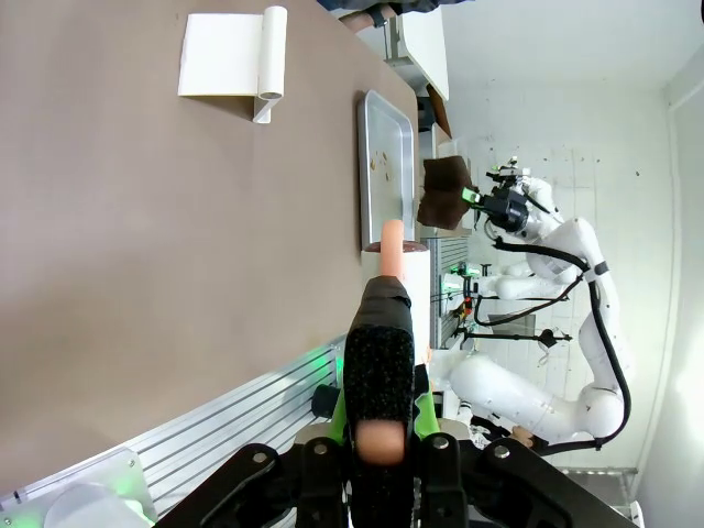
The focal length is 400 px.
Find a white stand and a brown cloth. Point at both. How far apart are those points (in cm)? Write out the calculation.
White stand: pixel (233, 55), depth ≈ 37.0 cm
Brown cloth: pixel (441, 209), depth ≈ 83.2 cm
Difference across the image ≈ 33.1 cm
Depth difference = 83.2 − 37.0 = 46.2 cm
Distance = √(difference across the image² + depth difference²) = √(33.1² + 46.2²) = 56.8 cm
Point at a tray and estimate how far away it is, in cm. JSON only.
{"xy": [387, 167], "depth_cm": 89.9}
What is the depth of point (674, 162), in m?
2.73
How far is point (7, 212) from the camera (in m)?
0.21
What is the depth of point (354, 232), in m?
0.75
